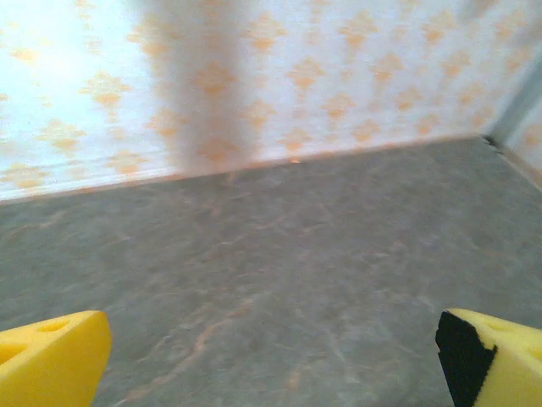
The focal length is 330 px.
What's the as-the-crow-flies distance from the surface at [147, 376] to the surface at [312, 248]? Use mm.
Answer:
263
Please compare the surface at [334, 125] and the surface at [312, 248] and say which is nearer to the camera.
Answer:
surface at [312, 248]
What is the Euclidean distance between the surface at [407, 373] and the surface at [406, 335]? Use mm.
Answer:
45
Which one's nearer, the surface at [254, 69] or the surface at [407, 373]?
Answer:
surface at [407, 373]
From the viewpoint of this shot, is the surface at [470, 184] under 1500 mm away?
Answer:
yes
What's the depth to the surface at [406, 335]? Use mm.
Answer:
409
